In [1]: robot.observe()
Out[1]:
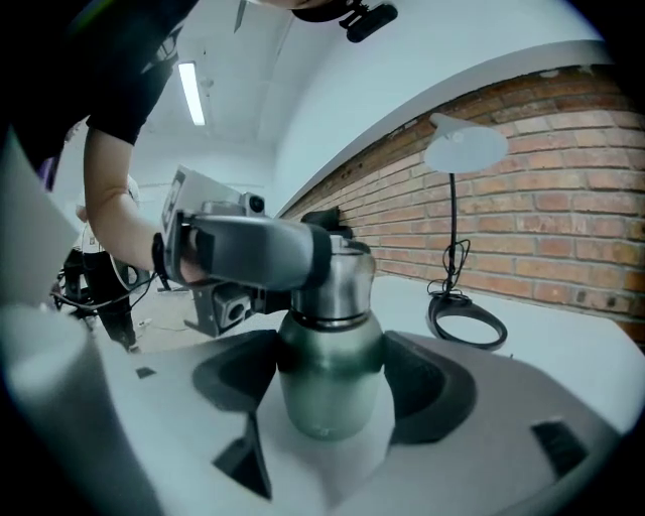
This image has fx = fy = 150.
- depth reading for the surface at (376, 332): 7cm.
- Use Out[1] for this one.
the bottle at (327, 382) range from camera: 6cm.
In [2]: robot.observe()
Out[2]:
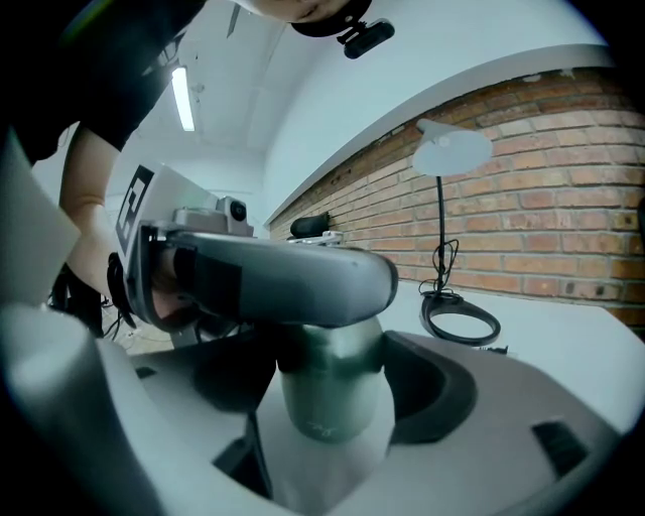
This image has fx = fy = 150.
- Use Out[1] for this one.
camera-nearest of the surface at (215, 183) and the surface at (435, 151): The surface at (215, 183).
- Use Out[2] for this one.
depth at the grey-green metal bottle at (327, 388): 6cm.
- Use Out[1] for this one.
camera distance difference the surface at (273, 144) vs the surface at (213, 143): 80cm.
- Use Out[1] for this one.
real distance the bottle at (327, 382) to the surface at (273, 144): 435cm.
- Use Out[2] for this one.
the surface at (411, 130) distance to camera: 50cm.
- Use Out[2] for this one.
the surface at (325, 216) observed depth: 103cm.
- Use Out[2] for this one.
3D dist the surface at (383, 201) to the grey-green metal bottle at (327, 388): 74cm.
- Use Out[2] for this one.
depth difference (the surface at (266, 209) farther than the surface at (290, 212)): 68cm.
